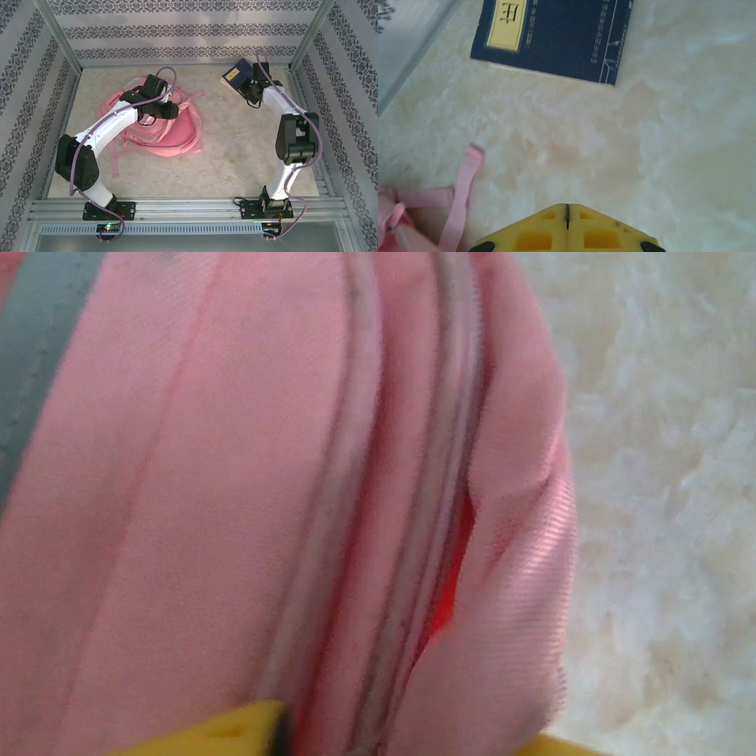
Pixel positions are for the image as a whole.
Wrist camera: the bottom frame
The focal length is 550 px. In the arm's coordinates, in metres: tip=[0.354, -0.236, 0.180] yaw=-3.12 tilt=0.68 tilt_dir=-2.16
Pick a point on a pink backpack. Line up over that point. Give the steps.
Pink backpack: pixel (196, 553)
Where the gripper would land: (370, 729)
Offset right in the image ≈ -0.025 m
Offset up in the image ≈ 0.031 m
Image right, in the arm's axes = (cos(yaw), sin(yaw)) = (cos(-3.12), sin(-3.12)) = (-1.000, -0.022)
Image up, in the arm's axes = (-sin(yaw), cos(yaw)) = (0.022, -1.000)
Move = offset right × image right + offset up × image up = -0.025 × (-1.000, -0.022) + 0.031 × (0.022, -1.000) = (0.026, -0.030) m
Target = tip + move = (0.354, -0.236) + (0.026, -0.030) = (0.380, -0.266) m
Distance to move = √(0.026² + (-0.030)²) = 0.040 m
Lined up before the move (within 0.02 m)? 0.040 ≥ 0.02, so no
